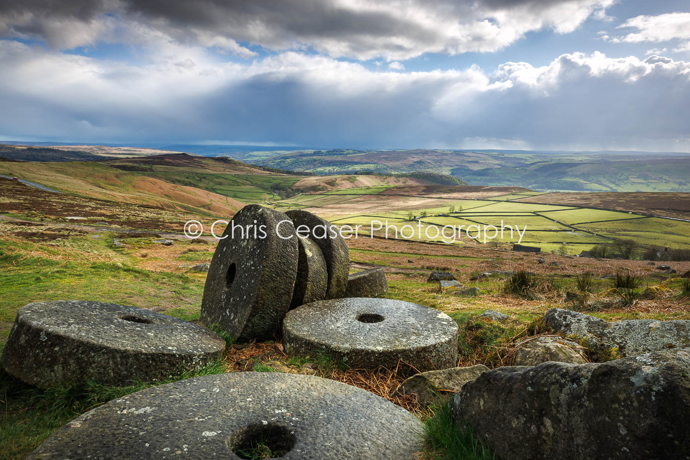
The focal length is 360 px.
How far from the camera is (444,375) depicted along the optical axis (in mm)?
4768

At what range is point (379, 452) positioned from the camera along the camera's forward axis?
10.3 ft

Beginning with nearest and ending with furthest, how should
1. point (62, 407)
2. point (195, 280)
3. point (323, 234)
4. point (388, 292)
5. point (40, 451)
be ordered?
point (40, 451), point (62, 407), point (323, 234), point (388, 292), point (195, 280)

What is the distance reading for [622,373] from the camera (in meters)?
2.04

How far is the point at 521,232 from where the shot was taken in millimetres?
64412

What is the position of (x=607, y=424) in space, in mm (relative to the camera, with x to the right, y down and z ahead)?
(1518, 1122, 2028)

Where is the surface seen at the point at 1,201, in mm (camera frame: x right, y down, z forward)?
(-37704, -3044, 40748)

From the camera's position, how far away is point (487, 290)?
41.6ft

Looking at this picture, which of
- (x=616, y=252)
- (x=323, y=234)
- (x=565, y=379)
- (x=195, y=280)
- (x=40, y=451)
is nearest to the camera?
(x=565, y=379)

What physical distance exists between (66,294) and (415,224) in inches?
2423

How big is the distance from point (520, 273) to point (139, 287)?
1331cm

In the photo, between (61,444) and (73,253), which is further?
(73,253)

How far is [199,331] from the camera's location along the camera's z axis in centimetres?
644

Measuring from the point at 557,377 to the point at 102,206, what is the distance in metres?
61.4

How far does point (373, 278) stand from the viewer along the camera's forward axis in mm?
10759

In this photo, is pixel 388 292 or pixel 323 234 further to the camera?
pixel 388 292

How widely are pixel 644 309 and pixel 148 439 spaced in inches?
320

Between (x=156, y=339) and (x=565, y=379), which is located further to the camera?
(x=156, y=339)

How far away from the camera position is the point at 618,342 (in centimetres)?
467

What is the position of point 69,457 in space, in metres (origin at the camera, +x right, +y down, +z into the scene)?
(-2.20, 1.82, 2.95)

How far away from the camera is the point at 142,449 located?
3.02 meters

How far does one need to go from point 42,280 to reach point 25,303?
3.35 m

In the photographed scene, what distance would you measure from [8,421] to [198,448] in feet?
9.55
